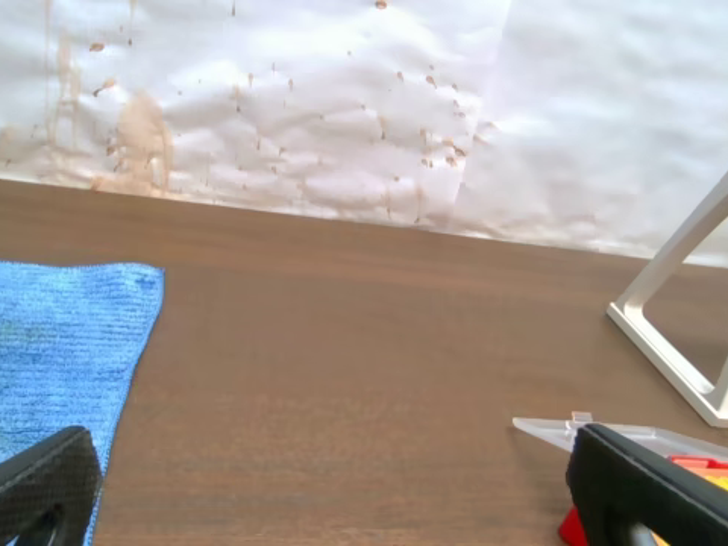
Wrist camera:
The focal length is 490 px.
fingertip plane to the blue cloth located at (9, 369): 0.18m.
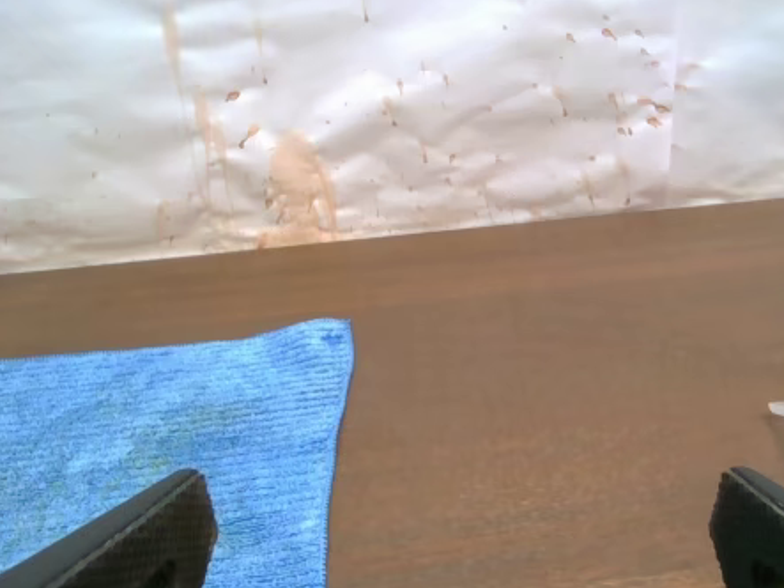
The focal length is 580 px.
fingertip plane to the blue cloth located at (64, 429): 0.21m.
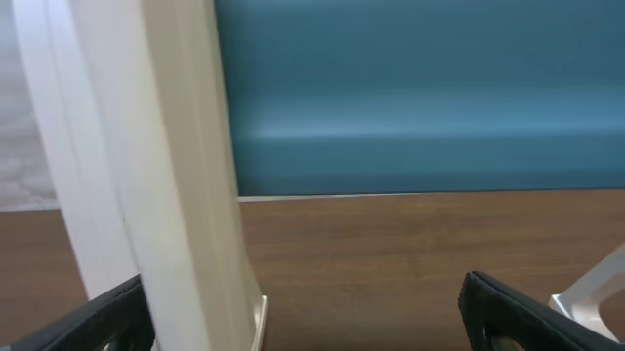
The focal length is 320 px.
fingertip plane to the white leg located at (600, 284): 0.10m.
